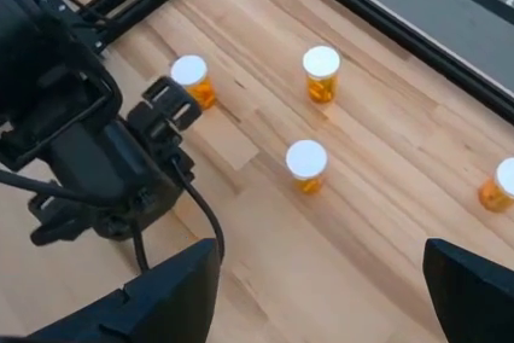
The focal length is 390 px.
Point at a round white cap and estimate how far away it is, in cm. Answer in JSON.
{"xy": [320, 58], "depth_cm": 48.3}
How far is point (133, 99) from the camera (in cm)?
56.5
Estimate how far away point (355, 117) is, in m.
0.524
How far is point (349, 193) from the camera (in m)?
0.487
